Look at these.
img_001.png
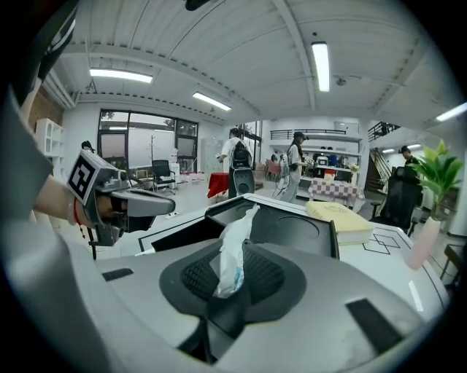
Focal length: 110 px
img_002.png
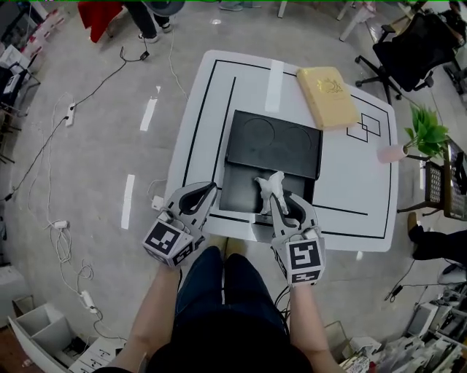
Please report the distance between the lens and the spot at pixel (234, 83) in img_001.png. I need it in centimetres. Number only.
209
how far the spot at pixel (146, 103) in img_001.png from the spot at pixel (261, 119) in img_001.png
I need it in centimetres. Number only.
402
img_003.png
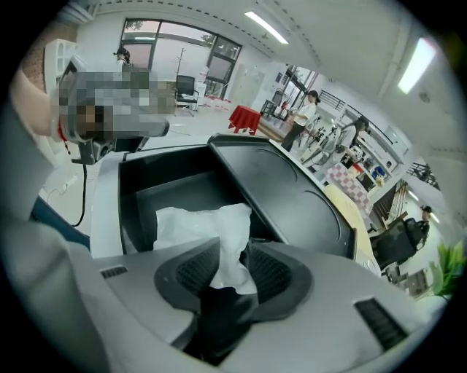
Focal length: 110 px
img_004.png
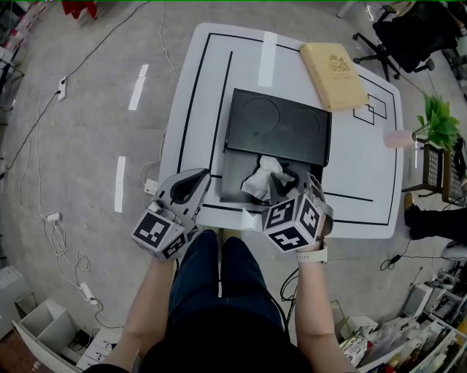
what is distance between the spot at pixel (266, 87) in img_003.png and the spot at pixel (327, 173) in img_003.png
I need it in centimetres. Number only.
424
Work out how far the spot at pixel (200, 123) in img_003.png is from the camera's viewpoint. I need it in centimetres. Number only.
248
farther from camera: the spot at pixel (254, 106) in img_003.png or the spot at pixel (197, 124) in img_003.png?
spot at pixel (254, 106) in img_003.png
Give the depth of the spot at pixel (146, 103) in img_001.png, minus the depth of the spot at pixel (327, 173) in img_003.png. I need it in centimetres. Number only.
106
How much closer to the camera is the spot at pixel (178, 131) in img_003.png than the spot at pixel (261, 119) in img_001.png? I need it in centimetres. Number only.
180
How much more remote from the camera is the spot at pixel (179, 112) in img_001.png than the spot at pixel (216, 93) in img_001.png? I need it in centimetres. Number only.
77
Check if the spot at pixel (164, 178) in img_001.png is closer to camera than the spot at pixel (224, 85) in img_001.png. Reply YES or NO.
NO.
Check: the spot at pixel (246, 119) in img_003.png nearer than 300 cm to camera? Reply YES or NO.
YES.
